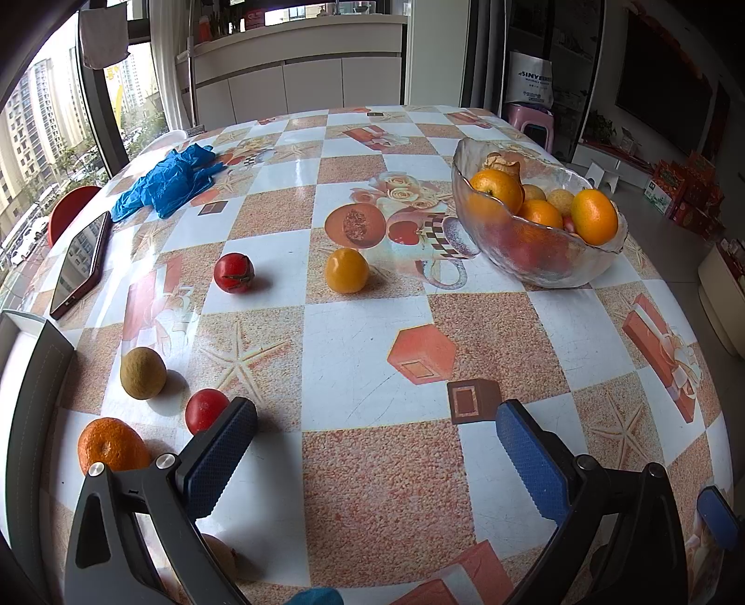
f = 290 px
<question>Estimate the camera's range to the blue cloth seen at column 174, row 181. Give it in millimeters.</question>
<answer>about 211 millimeters</answer>
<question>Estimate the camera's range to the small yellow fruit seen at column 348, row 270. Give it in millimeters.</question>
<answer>about 138 millimeters</answer>
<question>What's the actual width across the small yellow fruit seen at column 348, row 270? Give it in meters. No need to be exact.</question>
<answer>about 0.02 meters</answer>
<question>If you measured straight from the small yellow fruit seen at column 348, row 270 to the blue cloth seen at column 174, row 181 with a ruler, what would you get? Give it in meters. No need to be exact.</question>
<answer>about 0.23 meters</answer>
